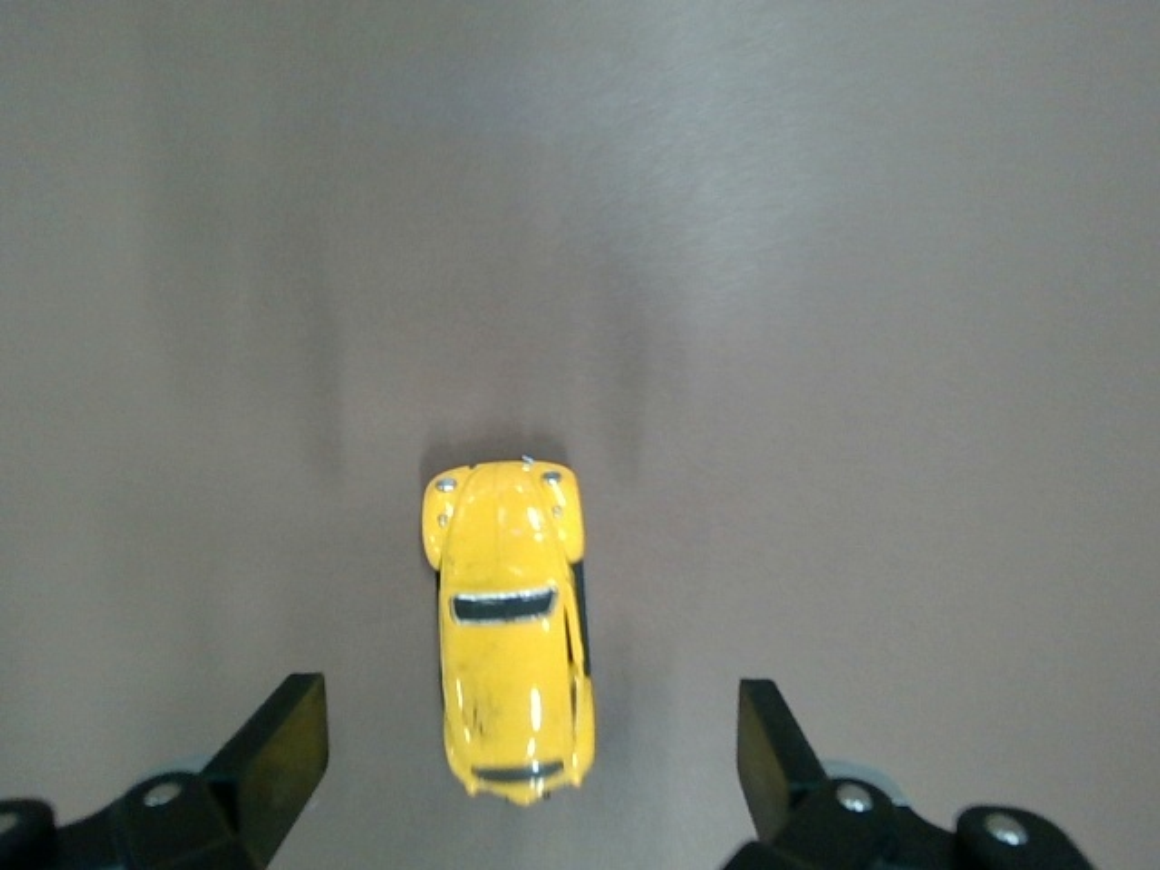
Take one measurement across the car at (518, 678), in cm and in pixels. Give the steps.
True size ~ 9.9 cm
Endpoints: (496, 460), (531, 802)
Size in pixels = sqrt((531 - 496)**2 + (802 - 460)**2) = 344 px
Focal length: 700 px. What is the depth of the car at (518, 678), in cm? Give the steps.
Distance = focal length * true size / size in pixels = 700 * 9.9 / 344 = 20.1 cm
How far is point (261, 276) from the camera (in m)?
0.210
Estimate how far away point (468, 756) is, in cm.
19.6
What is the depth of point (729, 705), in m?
0.229
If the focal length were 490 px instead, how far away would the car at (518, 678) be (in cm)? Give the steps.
Distance = focal length * true size / size in pixels = 490 * 9.9 / 344 = 14.1 cm
